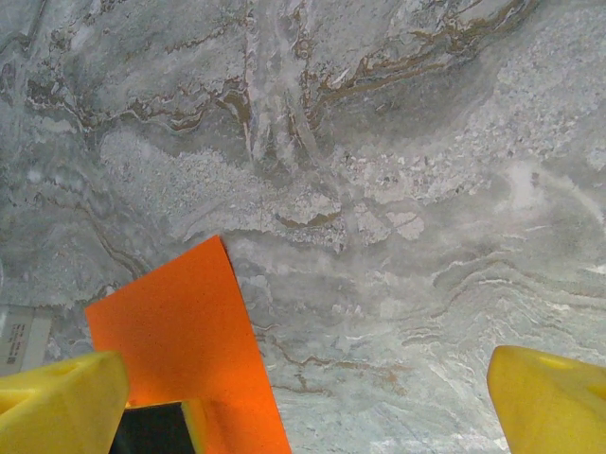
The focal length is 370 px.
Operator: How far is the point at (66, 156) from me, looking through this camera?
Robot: 33 cm
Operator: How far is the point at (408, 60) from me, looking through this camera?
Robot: 16 cm
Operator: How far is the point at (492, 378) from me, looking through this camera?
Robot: 9 cm
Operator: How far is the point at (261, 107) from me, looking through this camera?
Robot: 20 cm
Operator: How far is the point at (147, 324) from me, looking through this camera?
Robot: 28 cm
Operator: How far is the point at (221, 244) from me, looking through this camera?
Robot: 23 cm
